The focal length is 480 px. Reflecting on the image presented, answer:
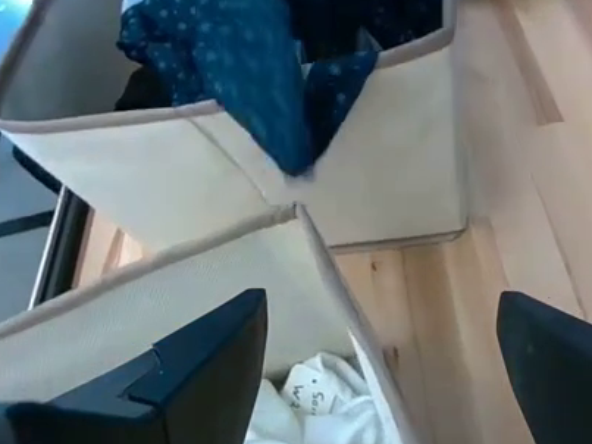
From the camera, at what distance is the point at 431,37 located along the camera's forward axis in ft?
0.735

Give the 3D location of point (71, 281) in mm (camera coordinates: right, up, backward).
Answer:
(-221, -59, -491)

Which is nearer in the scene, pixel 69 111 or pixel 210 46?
pixel 210 46

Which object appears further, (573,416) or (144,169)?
(144,169)

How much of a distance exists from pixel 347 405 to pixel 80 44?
320 millimetres

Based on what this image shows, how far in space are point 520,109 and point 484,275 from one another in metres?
0.173

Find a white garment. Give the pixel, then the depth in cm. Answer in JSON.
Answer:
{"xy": [325, 416], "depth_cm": 31.2}

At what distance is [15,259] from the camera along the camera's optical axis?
186.1cm

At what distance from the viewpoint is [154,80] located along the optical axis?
37.2cm

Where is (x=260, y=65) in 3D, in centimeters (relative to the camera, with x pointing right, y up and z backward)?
(-1.7, 7.7, -23.7)

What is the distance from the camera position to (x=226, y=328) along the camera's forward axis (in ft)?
0.269

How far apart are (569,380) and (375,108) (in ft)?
0.667

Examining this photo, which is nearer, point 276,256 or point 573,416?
point 573,416

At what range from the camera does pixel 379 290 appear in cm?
38.2

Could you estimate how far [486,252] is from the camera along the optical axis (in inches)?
14.55

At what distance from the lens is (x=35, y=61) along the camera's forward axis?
33.5 centimetres

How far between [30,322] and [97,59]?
0.741ft

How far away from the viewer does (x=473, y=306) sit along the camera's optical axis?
0.351m
